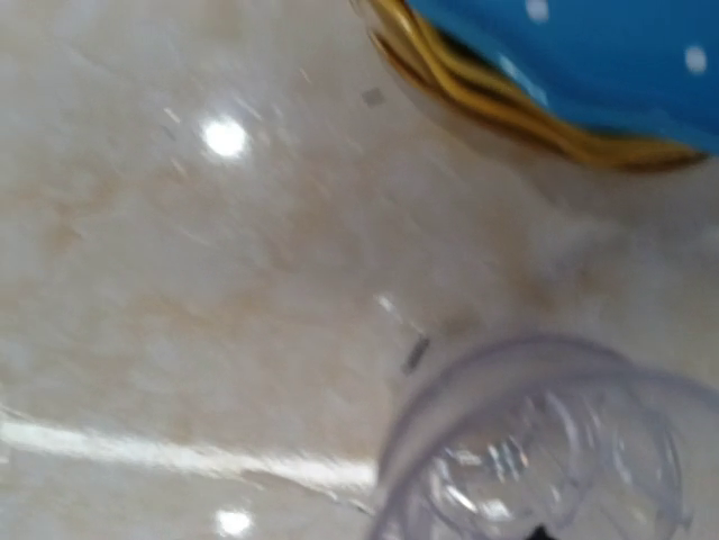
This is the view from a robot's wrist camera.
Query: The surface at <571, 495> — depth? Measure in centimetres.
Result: 23 cm
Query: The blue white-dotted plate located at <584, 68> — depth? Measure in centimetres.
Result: 15 cm
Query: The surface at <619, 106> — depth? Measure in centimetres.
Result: 14 cm
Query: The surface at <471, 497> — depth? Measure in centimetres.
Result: 23 cm
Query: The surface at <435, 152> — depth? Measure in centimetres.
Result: 22 cm
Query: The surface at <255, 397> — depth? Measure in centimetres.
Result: 23 cm
